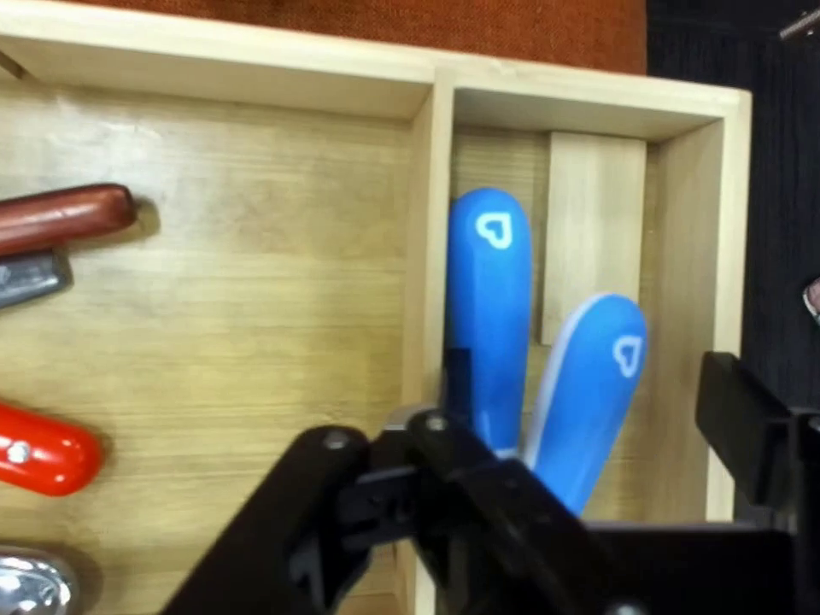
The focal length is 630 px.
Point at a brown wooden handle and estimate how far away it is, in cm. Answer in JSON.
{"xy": [32, 225], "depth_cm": 15.3}
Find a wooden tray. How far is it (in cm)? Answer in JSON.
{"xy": [732, 213], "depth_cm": 17.3}
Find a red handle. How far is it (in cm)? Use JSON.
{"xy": [7, 441], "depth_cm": 16.0}
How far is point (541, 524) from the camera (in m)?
0.088
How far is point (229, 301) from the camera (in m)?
0.182
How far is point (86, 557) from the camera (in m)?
0.179
